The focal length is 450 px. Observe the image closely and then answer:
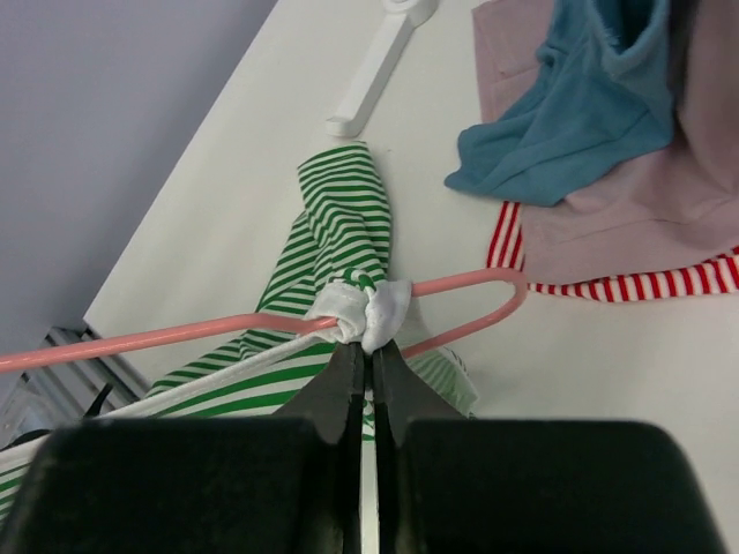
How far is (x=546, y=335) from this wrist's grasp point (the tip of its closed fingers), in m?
0.233

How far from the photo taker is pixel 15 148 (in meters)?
0.516

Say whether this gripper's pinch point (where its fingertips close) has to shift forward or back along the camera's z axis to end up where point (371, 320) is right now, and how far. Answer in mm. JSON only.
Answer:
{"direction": "back", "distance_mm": 21}

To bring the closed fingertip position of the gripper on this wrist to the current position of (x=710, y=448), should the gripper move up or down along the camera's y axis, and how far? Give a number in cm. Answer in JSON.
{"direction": "down", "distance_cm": 8.4}

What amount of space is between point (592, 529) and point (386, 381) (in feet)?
0.230

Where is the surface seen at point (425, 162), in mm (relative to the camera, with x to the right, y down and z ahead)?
(50, -117, 442)

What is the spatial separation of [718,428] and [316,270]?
32.4 centimetres

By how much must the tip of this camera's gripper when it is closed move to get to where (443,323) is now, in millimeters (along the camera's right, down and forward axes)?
(60, 15, 230)

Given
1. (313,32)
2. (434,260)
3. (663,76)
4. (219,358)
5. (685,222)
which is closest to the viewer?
(663,76)

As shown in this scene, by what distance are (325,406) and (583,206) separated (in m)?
0.296

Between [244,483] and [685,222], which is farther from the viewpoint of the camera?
[685,222]

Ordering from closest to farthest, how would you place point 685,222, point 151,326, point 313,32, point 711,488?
point 711,488 < point 685,222 < point 151,326 < point 313,32

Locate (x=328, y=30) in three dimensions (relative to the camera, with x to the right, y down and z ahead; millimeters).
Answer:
(-59, -325, 579)

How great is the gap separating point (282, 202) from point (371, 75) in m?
0.169

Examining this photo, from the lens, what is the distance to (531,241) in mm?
350

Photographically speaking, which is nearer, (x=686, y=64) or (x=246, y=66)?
(x=686, y=64)

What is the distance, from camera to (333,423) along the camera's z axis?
0.248 ft

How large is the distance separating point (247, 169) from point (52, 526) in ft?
1.856

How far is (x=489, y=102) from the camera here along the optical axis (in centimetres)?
42.9

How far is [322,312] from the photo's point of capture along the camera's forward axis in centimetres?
13.6

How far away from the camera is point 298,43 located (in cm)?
59.8

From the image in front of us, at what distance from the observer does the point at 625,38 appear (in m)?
0.201

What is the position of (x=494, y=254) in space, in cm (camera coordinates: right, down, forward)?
(9.9, -2.3, 37.0)

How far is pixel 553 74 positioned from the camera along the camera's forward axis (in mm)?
382

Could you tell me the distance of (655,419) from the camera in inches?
11.56

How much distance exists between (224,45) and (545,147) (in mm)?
532

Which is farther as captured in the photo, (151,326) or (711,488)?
(151,326)
